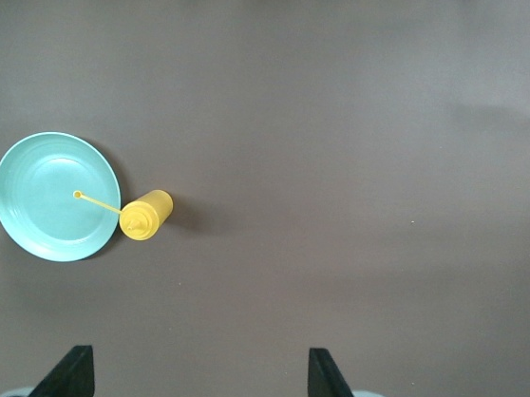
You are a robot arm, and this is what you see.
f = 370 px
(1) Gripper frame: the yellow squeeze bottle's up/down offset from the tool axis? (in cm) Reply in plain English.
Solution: About 3.6 cm up.
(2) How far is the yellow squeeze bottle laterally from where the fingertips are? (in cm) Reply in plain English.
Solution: Roughly 8.4 cm left for the yellow squeeze bottle.
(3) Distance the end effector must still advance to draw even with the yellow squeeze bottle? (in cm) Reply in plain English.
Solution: About 27.4 cm, forward only.
